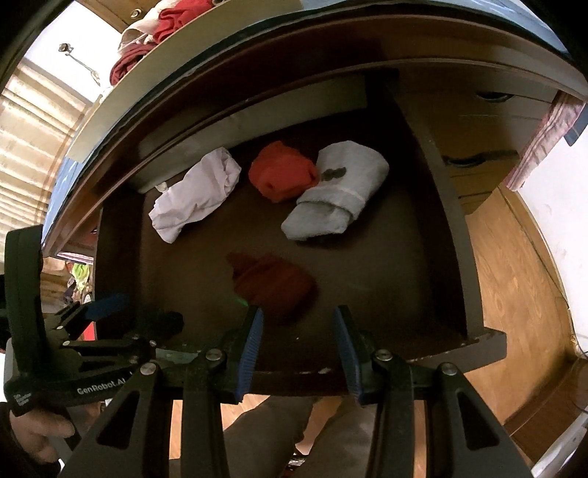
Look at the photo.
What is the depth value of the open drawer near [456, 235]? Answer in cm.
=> Roughly 10.3 cm
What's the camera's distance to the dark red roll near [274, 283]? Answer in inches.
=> Roughly 7.1 in
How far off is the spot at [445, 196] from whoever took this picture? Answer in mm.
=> Roughly 108 mm
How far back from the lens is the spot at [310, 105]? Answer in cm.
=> Roughly 21.0 cm
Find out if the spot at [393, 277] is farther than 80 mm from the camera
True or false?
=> True
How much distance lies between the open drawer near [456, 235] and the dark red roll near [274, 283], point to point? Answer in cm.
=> Roughly 13.7 cm
